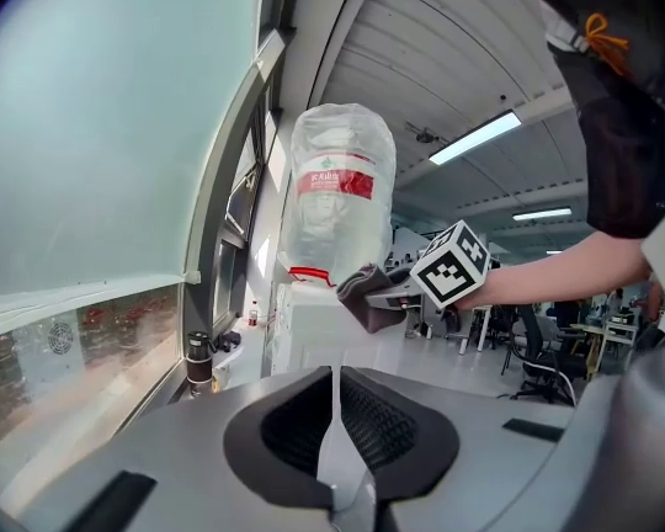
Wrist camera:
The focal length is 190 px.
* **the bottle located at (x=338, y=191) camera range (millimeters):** 378
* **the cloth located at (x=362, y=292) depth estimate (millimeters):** 313
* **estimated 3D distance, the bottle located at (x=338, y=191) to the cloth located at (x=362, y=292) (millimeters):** 217
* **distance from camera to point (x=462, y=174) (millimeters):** 2529
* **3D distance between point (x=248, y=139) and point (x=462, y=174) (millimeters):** 3114
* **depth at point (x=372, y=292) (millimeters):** 312
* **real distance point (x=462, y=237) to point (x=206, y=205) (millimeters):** 869
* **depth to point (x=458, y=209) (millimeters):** 3681
